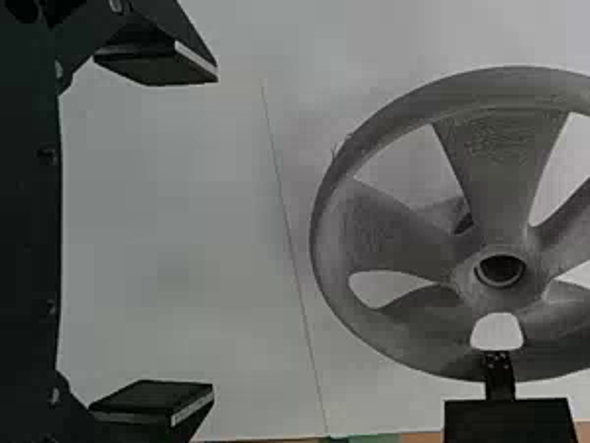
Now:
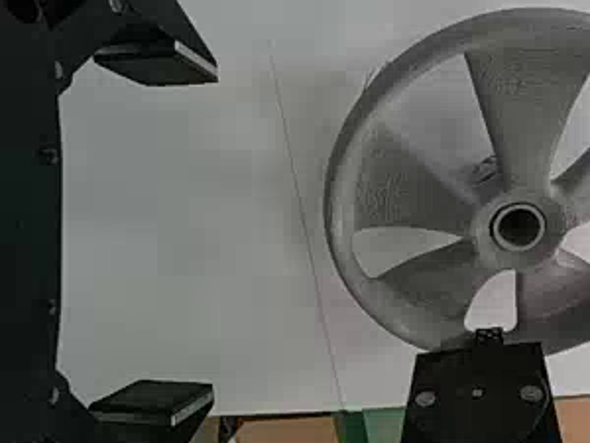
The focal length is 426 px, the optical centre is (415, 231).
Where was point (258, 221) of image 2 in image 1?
[248, 246]
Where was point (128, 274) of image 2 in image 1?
[117, 296]
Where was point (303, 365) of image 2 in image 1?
[290, 388]
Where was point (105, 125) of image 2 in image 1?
[99, 150]
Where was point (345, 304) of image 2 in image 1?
[332, 328]
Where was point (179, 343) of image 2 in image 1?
[166, 365]
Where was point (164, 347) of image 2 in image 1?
[150, 369]
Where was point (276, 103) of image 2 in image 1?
[268, 133]
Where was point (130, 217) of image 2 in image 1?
[121, 240]
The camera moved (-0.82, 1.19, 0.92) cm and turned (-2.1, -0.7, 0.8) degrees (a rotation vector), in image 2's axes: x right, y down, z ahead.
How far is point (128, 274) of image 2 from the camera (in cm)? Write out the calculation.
Same point in image 1: (117, 296)
Lens distortion: small
Corrected for the turn = (117, 296) rotated by (2.1, 0.7, -0.8) degrees = (127, 284)
Disparity in y = 284 − 274 = 10 px
Pixels from centre = 284 − 231 = 53 px
Depth = (focal length × move down − pixels from centre × move ahead) ÷ disparity = (426 × 1.19 − 53 × 0.92) ÷ 10 = (506.94 − 48.76) ÷ 10 = 458.18 ÷ 10 = 45.8 cm
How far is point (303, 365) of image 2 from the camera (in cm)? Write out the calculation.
Same point in image 1: (290, 388)
Lens distortion: small
Corrected for the turn = (290, 388) rotated by (2.1, 0.7, -0.8) degrees = (299, 372)
Disparity in y = 372 − 365 = 7 px, too small to triangulate
Estimated depth ≈ 51.0 cm
